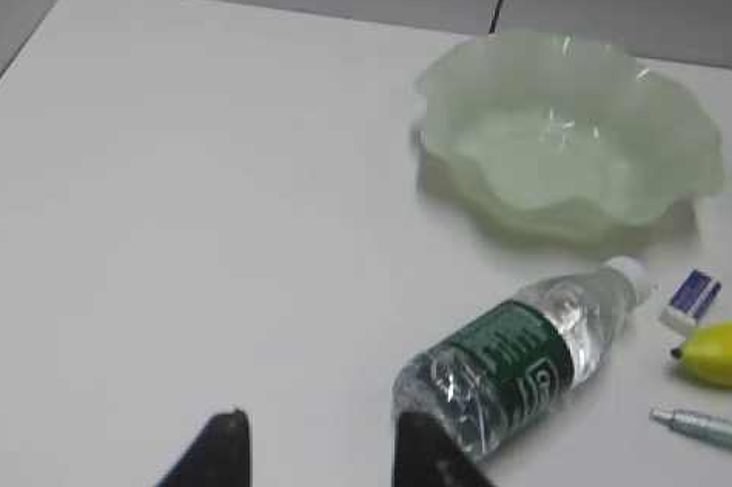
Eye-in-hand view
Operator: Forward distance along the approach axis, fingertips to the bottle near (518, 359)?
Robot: 23.2 cm
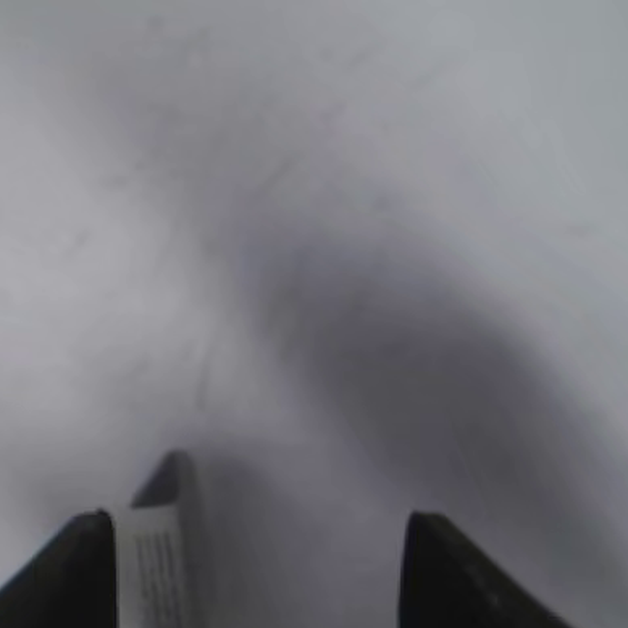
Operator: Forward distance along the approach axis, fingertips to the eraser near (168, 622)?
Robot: 4.0 cm
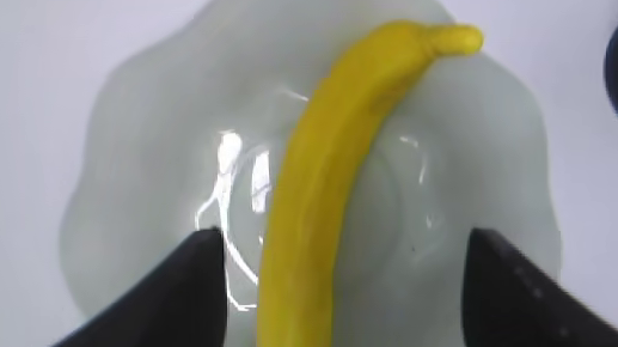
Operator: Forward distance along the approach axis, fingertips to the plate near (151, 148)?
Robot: 15.5 cm
